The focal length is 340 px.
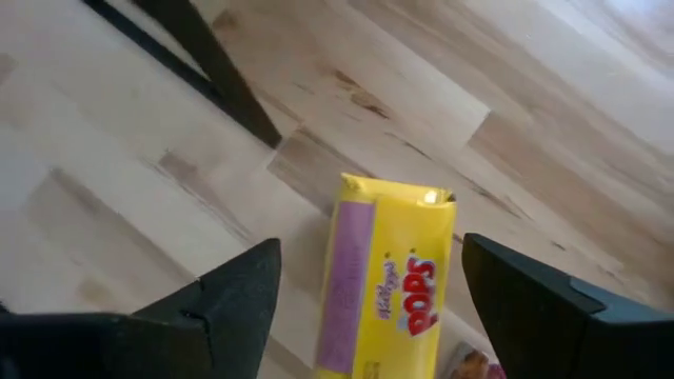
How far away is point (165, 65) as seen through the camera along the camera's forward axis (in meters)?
0.247

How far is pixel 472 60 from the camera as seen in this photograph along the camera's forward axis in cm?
25.0

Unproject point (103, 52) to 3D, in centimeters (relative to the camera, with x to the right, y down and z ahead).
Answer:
(-17.5, -10.0, 24.7)

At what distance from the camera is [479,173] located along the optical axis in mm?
243

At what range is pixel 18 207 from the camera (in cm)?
23.9

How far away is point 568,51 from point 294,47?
0.202m

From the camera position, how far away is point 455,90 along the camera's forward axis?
248mm

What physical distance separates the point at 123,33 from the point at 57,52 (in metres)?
0.049

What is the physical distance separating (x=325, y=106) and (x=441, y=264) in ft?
0.525

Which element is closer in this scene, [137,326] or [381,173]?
[137,326]

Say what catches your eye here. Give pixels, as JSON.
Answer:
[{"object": "yellow box", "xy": [390, 279]}]

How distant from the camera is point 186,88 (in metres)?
0.246

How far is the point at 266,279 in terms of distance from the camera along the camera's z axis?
0.090 metres

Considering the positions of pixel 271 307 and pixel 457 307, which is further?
pixel 457 307

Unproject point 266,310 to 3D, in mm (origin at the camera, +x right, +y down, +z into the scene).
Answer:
(-21, 32, 91)

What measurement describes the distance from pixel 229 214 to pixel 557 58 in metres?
0.264

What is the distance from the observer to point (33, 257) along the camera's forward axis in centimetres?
23.6
